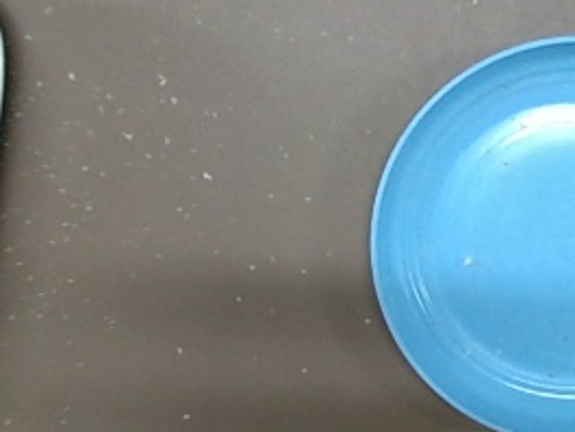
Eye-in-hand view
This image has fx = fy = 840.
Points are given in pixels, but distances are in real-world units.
Checking: how far is pixel (534, 166) from pixel (274, 159)?
Answer:
Roughly 0.132 m in a straight line.
Measure how far pixel (422, 59) and pixel (382, 166) are from each other.
Answer:
That's roughly 0.057 m.
Report the depth value at pixel (5, 311).
Answer:
0.465 m from the camera.
